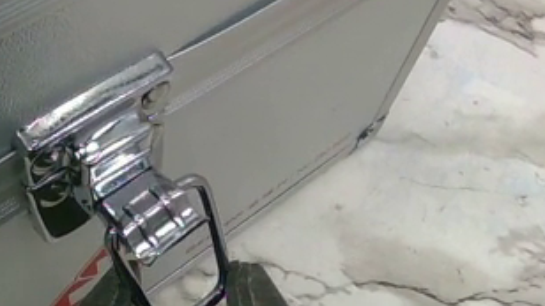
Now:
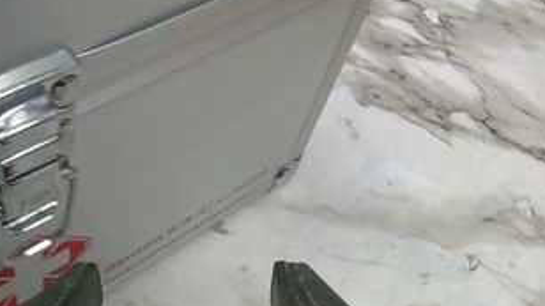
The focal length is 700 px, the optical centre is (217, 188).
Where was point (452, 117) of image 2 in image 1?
[533, 24]
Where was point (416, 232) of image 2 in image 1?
[509, 152]
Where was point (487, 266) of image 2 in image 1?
out of view
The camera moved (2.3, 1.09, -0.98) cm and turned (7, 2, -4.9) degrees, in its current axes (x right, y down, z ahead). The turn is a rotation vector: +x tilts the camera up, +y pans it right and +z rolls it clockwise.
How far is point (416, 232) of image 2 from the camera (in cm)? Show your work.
Match in image 1: (509, 152)
Lens distortion: small
Corrected for the turn = (509, 152) rotated by (-7, -2, 4.9) degrees = (480, 261)
Parallax in x = 480 − 416 = 64 px
Pixels from centre = 480 − 217 = 263 px
Depth = (focal length × move right − pixels from centre × move ahead) ÷ parallax = (700 × 2.3 − 263 × (-0.98)) ÷ 64 = (1610 − (-257.74)) ÷ 64 = 1867.74 ÷ 64 = 29.2 cm
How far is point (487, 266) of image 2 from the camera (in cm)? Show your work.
Match in image 1: out of view, so can't triangulate
Depth by eye ≈ 28.5 cm
